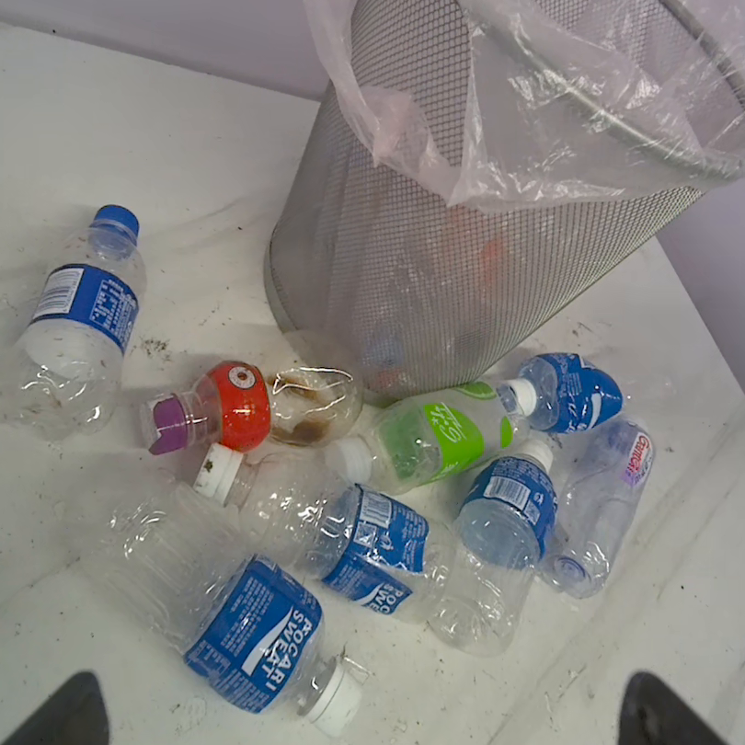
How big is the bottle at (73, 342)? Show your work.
Real span ≈ 15.6 cm
Endpoints: (49, 435), (111, 205)
Span in the image = √((111 − 49)² + (435 − 205)²) = 238 px
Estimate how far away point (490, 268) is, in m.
0.37
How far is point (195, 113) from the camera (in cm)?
58.4
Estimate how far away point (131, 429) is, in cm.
40.2
